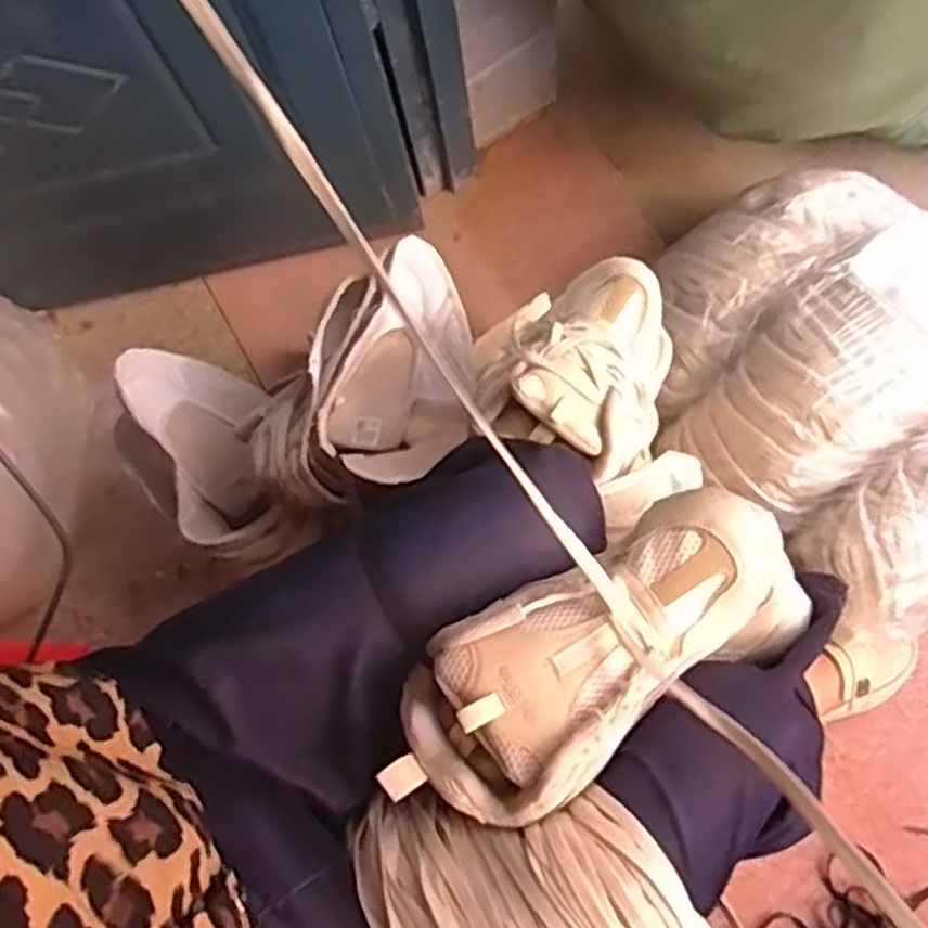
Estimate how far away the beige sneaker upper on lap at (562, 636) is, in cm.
46.1
